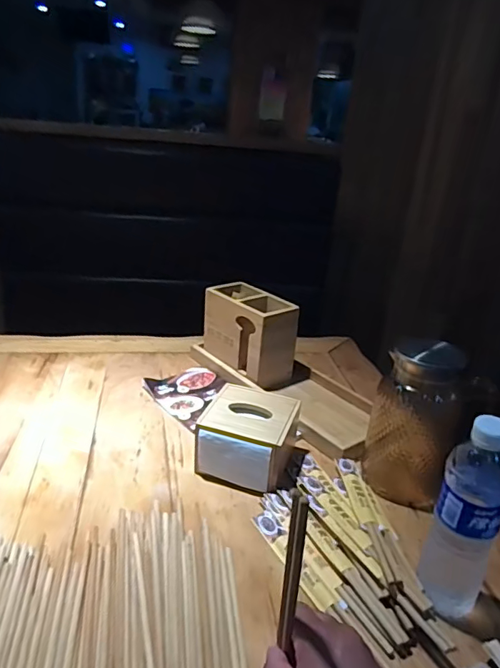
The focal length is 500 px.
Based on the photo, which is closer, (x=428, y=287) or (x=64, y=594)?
(x=64, y=594)

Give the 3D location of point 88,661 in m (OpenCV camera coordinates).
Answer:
(-0.141, 0.285, 0.434)

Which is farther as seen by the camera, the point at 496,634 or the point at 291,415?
the point at 291,415

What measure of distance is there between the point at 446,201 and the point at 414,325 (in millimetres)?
425

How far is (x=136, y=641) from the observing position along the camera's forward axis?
45.4cm

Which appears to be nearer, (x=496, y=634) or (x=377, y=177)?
(x=496, y=634)

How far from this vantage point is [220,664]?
0.449 m

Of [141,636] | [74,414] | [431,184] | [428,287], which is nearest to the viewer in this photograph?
[141,636]

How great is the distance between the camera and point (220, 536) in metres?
0.604

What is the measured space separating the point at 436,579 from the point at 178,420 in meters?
0.447

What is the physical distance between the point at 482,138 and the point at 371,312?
645mm

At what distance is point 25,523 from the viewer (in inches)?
23.69

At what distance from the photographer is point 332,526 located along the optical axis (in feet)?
1.971

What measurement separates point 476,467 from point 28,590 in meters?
0.450

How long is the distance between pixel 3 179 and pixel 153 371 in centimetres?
104.0

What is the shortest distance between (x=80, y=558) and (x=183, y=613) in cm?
13.1

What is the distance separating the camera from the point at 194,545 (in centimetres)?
57.0

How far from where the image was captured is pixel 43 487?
65.6 centimetres

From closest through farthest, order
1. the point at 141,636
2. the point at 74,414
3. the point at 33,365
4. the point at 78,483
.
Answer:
the point at 141,636
the point at 78,483
the point at 74,414
the point at 33,365

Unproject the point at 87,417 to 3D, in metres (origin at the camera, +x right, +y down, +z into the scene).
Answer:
(-0.261, 0.134, 0.801)

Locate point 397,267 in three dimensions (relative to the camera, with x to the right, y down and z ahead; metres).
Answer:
(0.489, -0.221, 1.650)

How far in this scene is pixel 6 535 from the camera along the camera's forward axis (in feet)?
1.910

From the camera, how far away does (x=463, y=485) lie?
476mm
